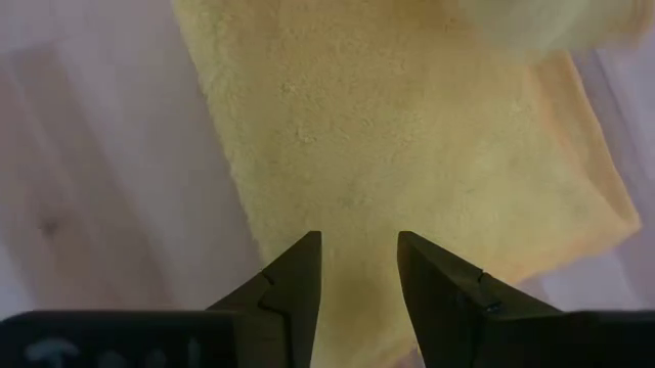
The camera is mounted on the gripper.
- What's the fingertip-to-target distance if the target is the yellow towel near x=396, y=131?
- From the end effector fingertips to the yellow towel near x=396, y=131 it is 0.051 meters.
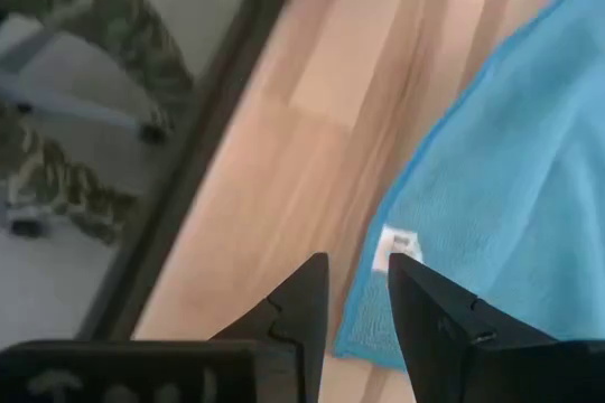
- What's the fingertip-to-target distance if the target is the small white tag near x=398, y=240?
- From the end effector fingertips to the small white tag near x=398, y=240 it is 0.060 meters.
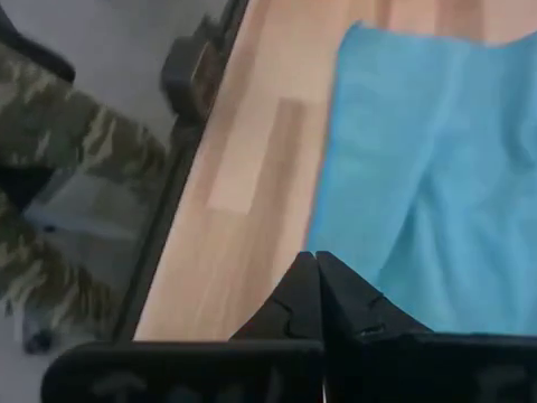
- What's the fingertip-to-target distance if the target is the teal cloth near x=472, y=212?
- From the end effector fingertips to the teal cloth near x=472, y=212 it is 0.213 meters.
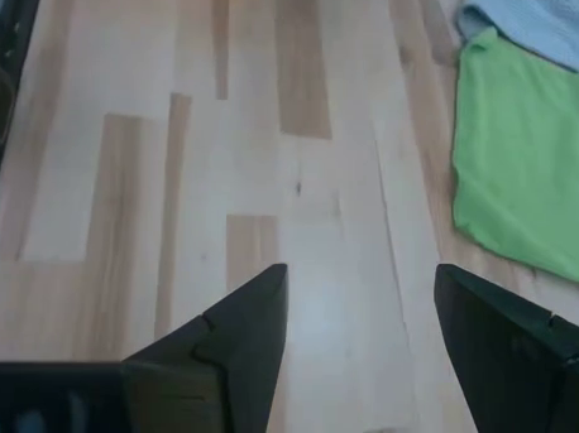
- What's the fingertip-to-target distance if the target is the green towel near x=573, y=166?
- From the end effector fingertips to the green towel near x=573, y=166 it is 0.441 meters.
